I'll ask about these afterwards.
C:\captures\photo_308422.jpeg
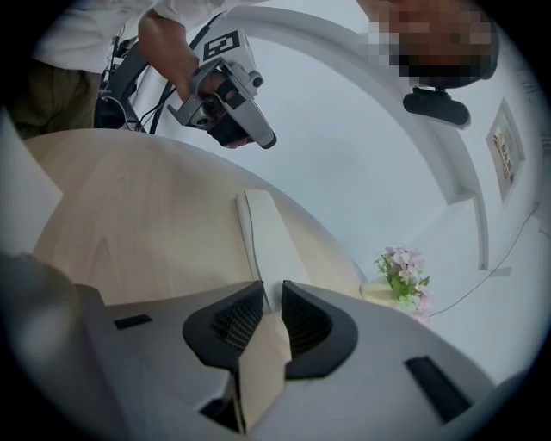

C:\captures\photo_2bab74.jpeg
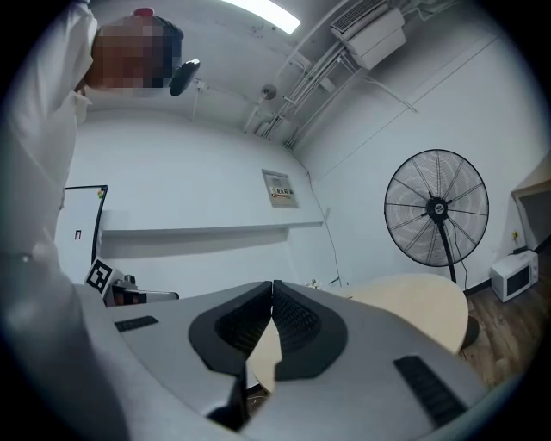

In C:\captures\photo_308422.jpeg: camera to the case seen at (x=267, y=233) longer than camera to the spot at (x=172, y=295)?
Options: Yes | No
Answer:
Yes
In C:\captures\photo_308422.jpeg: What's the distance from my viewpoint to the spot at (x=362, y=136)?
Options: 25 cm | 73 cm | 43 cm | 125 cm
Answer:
43 cm
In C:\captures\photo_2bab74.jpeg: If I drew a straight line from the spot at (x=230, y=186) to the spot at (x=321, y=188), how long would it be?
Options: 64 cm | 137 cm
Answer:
137 cm
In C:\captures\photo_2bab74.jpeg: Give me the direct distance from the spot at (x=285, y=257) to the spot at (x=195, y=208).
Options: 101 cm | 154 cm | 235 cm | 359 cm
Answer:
101 cm
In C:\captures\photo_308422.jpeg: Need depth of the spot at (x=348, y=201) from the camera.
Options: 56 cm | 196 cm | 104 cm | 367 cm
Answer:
56 cm
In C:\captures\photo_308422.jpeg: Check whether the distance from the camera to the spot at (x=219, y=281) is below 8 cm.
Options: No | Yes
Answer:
No
